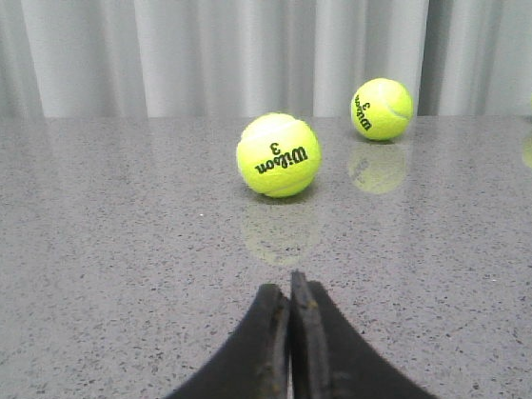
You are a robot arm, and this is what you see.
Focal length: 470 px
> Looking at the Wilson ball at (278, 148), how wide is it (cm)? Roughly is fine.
roughly 7 cm
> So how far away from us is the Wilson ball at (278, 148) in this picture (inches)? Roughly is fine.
14 in, roughly.
